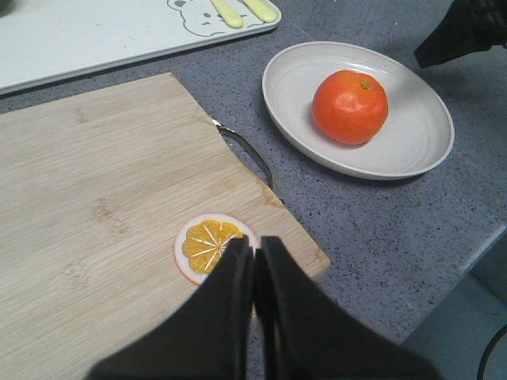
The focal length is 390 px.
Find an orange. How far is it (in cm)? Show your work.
Pixel: (349, 104)
Opposite edges: (317, 90), (383, 123)
Size in pixels = √((383 - 317)² + (123 - 90)²) = 74 px
True size ≈ 6.9 cm
Distance from the camera = focal length · true size / size in pixels = 390 · 6.9 / 74 = 36.4 cm
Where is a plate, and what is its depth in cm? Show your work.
Pixel: (414, 140)
Opposite edges: (264, 73), (449, 150)
Size in pixels = √((449 - 264)² + (150 - 73)²) = 200 px
True size ≈ 19.4 cm
Distance from the camera = focal length · true size / size in pixels = 390 · 19.4 / 200 = 37.8 cm
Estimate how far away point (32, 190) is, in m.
0.274
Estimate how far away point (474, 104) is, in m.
0.481
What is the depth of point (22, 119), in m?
0.311
